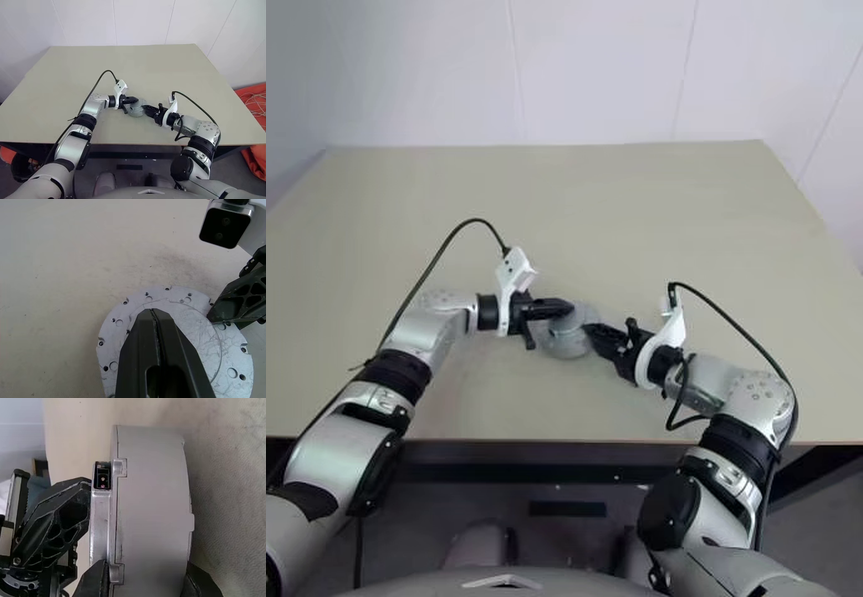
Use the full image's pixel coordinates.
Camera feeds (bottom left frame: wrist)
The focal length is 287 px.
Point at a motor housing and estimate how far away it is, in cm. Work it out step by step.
Position in the image: (150, 527)
Edge pixels: (91, 525), (191, 532)
Size in the image = √((191 - 91)² + (532 - 525)²) = 100 px
True size ≈ 3.2 cm
Depth = focal length · true size / size in the image = 287 · 3.2 / 100 = 9.2 cm
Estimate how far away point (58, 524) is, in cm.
13.2
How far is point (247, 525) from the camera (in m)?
0.09
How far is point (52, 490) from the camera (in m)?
0.13
